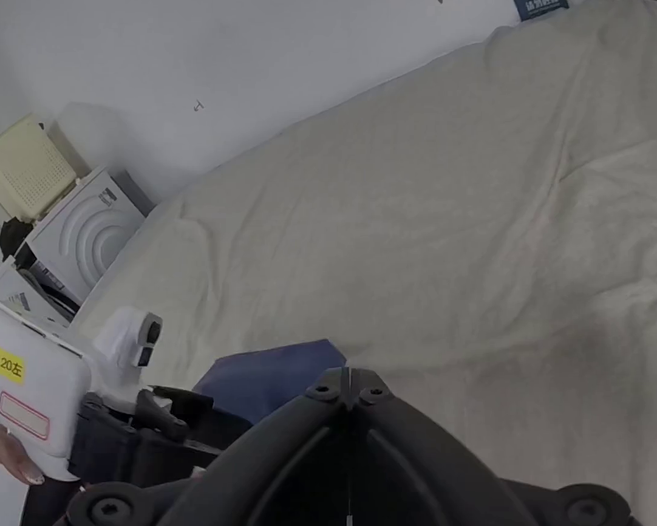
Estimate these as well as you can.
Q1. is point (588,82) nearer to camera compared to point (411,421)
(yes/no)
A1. no

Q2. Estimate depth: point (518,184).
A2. 34.6 centimeters

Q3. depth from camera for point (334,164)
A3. 66.7 centimeters

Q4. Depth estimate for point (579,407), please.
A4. 18.0 centimeters

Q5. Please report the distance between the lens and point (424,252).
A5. 36.6 centimeters

